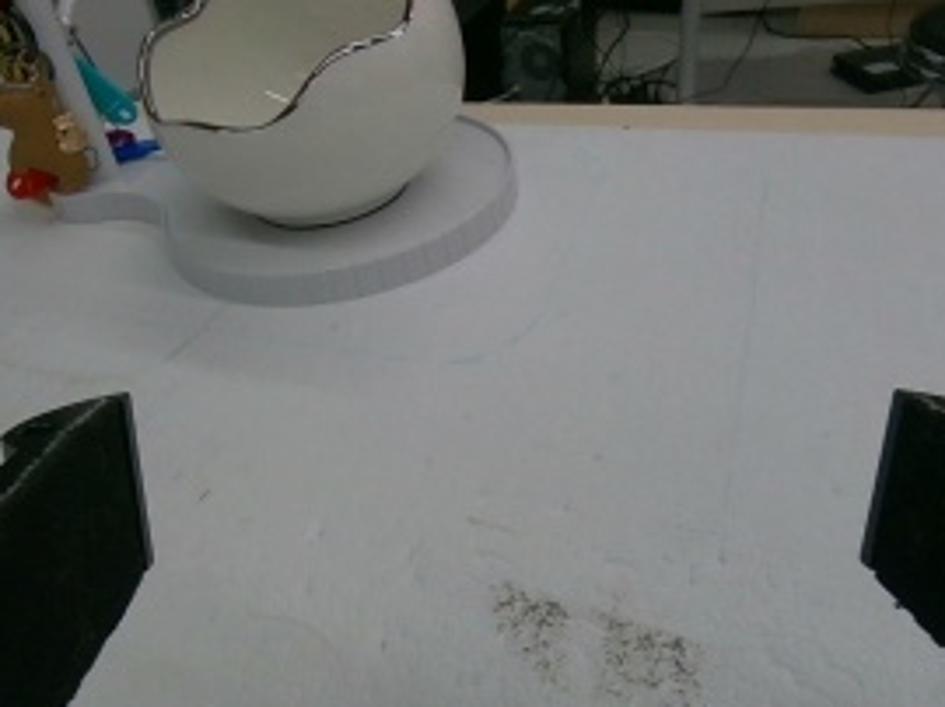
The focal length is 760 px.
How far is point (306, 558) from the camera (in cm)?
21.1
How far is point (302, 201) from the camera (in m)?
0.300
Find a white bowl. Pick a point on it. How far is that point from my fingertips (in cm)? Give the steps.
Where the fingertips would meet: at (483, 435), depth ≈ 11.2 cm
White bowl: at (302, 33), depth ≈ 35.2 cm
Forward = object depth - fingertip depth = 35.2 - 11.2 = 24.0 cm
Right of the fingertips ≈ -6.5 cm
Down from the fingertips ≈ -17.2 cm
Total distance = √(forward² + right² + down²) = √(24.0² + (-6.5)² + (-17.2)²) = 30.2 cm
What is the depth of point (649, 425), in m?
0.230
